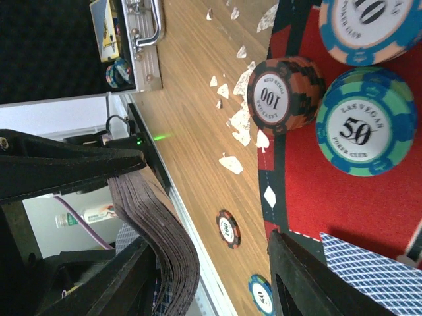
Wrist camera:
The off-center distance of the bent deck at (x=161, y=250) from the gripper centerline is 1.7cm to the left.
